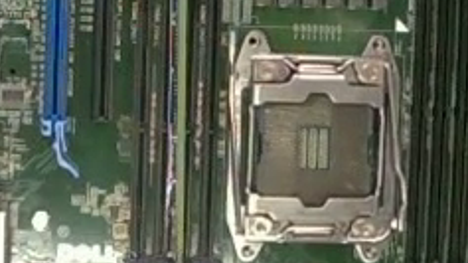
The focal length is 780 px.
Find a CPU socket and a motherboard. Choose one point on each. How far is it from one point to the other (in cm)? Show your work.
CPU socket: at (314, 141), depth: about 35.2 cm
Motherboard: at (48, 2), depth: about 34.4 cm
Offset in the image plane: about 13.5 cm
Depth offset = 35.2 - 34.4 = 0.8 cm
Total distance = sqrt(offset in the image plane^2 + depth offset^2) = sqrt(13.5^2 + 0.8^2) = 13.5 cm
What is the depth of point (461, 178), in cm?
35.5
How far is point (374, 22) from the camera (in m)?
0.355
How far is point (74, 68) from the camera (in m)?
0.351
